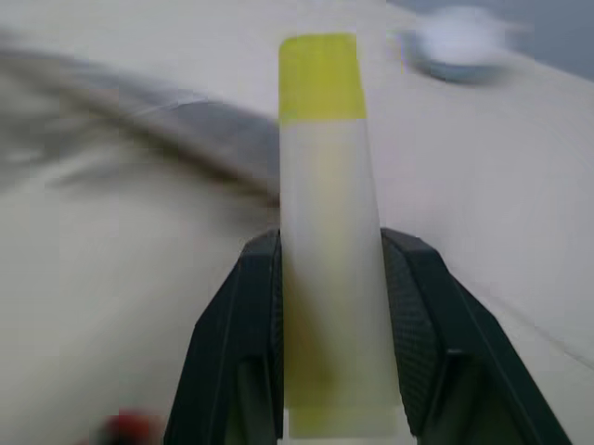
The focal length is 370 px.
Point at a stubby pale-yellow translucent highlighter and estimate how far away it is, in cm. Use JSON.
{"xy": [341, 377], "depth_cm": 7.7}
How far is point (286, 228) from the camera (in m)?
0.090
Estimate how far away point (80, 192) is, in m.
0.233
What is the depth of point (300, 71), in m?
0.107
